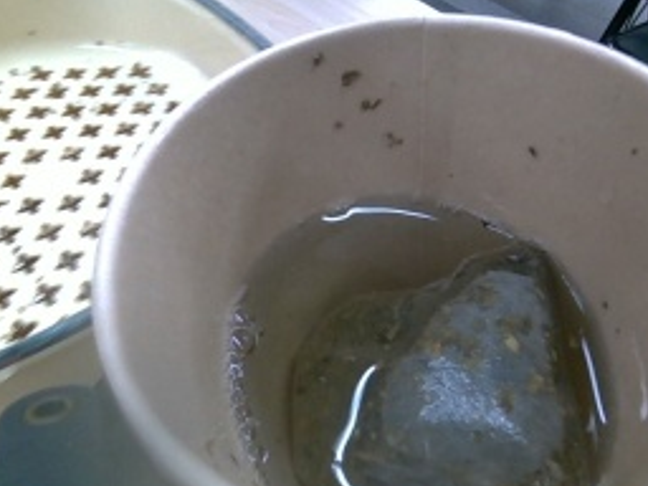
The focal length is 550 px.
1. How far back from the lens is the spot at 568,13?
A. 173 cm
B. 308 cm
C. 549 cm
A
2. How far back from the lens is the spot at 137,107?
A. 11 cm
B. 19 cm
B
3. How far back from the lens is the spot at 340,11?
A. 43 cm
B. 90 cm
A
4. How far back from the lens is the spot at 44,246?
A. 9 cm
B. 15 cm
B
5. How far back from the lens is the spot at 158,49?
A. 40 cm
B. 21 cm
B
6. How far back from the lens is the spot at 97,46?
A. 21 cm
B. 13 cm
A
